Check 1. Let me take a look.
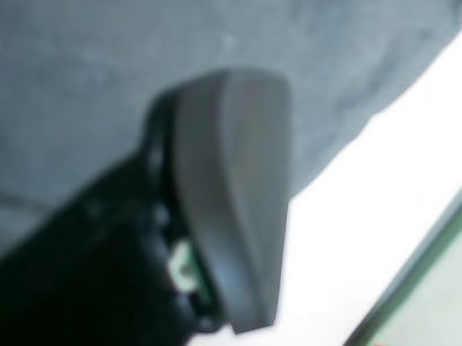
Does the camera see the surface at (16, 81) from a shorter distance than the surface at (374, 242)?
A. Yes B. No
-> A
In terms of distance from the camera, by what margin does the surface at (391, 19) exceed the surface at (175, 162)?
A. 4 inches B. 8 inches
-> A
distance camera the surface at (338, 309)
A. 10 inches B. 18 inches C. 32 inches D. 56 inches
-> A
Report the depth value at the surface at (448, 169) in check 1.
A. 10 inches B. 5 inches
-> A
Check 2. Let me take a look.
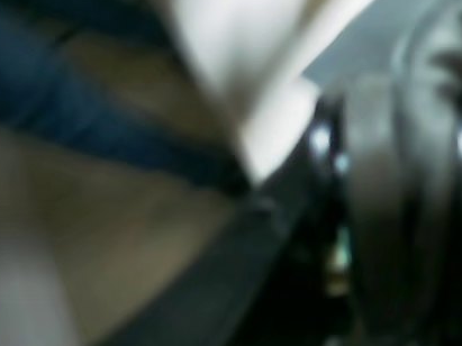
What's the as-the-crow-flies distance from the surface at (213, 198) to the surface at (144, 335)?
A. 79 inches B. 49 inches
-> B
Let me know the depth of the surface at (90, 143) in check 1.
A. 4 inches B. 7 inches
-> B
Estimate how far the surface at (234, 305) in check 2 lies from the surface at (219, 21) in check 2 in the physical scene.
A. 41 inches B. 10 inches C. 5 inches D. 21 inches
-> B
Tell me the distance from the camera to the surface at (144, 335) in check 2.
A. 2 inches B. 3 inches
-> B
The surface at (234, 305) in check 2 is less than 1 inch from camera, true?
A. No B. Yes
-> A
